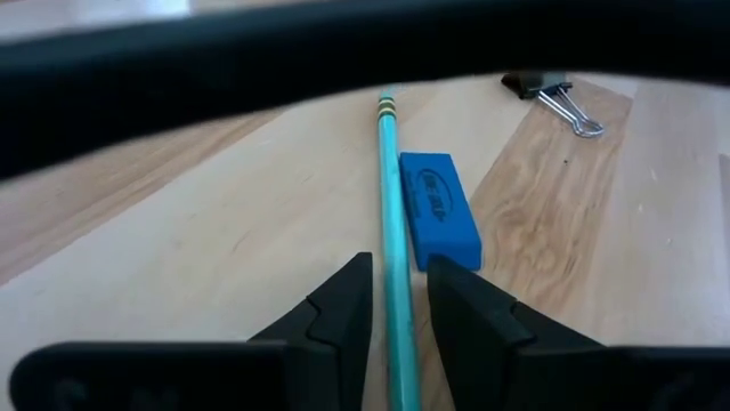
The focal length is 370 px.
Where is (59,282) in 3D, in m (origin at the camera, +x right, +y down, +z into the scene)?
(-0.075, 0.018, 0.089)

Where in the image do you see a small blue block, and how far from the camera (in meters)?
[439, 208], 0.115 meters

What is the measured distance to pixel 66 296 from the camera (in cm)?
8.7

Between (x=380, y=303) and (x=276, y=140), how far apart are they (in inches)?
2.68

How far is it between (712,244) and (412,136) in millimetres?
106

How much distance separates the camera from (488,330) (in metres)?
0.064

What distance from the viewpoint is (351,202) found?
0.115 meters

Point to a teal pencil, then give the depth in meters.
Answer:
(391, 195), 0.115 meters

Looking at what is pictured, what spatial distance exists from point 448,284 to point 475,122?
87 millimetres

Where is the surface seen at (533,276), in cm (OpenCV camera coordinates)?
(4.7, 1.9, 10.5)

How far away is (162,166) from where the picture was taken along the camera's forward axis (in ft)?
0.381

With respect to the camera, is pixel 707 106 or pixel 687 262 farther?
pixel 707 106

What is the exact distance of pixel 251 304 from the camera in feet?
0.298

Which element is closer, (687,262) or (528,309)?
(528,309)

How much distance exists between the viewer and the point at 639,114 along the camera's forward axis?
0.167 metres

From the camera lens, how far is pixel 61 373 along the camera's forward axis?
1.36 inches

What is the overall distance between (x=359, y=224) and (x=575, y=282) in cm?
6.4

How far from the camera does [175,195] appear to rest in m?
0.109

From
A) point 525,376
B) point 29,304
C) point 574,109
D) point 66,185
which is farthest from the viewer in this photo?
point 574,109
